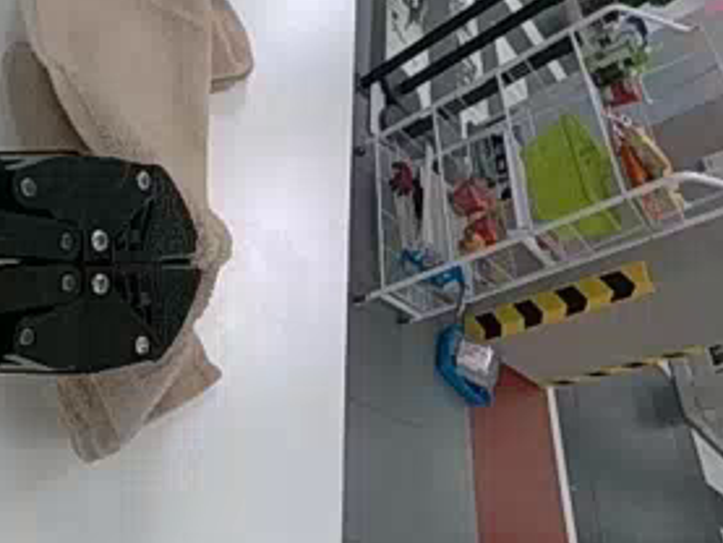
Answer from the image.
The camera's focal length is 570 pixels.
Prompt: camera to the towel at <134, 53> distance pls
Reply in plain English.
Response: The camera sees the towel at <134, 53> at a depth of 0.43 metres.

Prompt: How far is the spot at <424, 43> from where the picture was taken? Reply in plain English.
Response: The estimated depth of the spot at <424, 43> from the camera is 2.35 metres.

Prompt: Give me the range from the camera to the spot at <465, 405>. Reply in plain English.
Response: From the lens, the spot at <465, 405> is about 2.32 metres away.

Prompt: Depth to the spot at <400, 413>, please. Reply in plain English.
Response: From the viewpoint of this photo, the spot at <400, 413> is 1.95 metres away.

